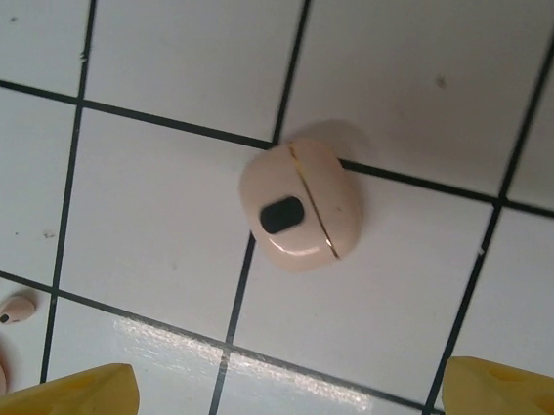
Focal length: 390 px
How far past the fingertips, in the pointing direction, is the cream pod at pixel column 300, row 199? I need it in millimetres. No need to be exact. 76 mm
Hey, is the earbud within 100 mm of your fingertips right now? No
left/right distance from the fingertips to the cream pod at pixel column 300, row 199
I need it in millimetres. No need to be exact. Right: 6 mm
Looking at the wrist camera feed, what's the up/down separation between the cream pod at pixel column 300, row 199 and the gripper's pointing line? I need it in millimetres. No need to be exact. Up: 18 mm
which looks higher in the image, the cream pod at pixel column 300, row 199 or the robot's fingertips The cream pod at pixel column 300, row 199
